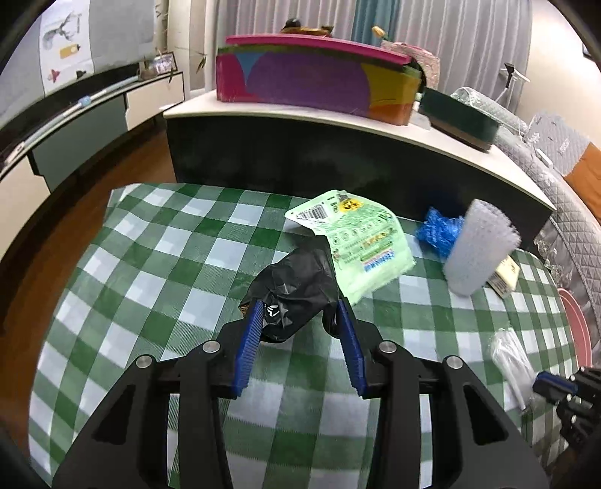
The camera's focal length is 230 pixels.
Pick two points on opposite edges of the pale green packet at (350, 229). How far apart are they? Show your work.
Actual size ≈ 10.5 cm
Opposite edges: (323, 193), (389, 281)
Apparent size = sqrt((389 - 323)^2 + (281 - 193)^2) = 110 px
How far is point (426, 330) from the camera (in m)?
0.17
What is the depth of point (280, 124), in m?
0.21
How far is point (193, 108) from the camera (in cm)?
22.0
